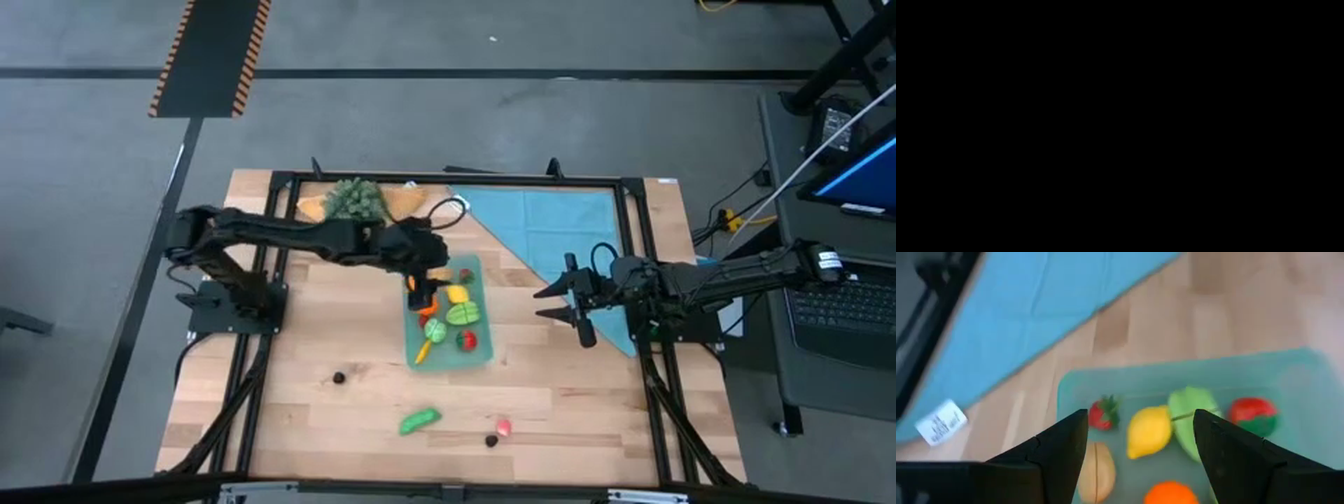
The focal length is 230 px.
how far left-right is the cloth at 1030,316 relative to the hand left: 0.152 m
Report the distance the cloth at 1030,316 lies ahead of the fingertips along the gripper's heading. approximately 0.261 m
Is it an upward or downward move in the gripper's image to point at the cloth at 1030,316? up
